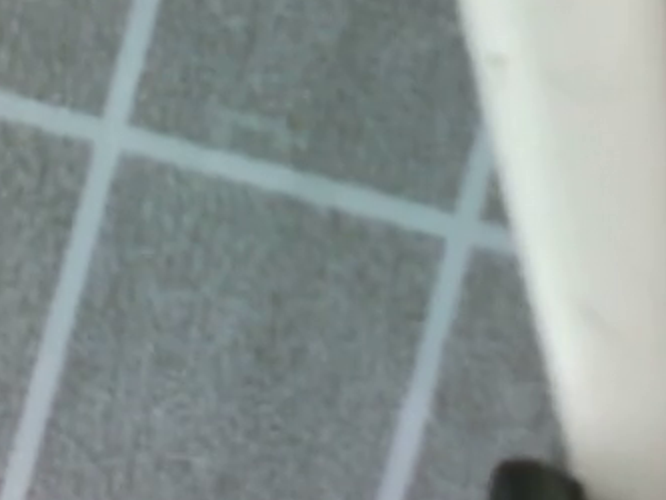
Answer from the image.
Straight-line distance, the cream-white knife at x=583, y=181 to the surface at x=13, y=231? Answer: ~6.0 cm
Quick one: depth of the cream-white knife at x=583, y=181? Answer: ~12.8 cm
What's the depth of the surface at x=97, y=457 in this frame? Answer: ~13.0 cm
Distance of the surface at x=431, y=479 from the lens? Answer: ~13.4 cm
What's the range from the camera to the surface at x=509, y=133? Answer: ~12.9 cm
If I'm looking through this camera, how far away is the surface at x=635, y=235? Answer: ~12.9 cm
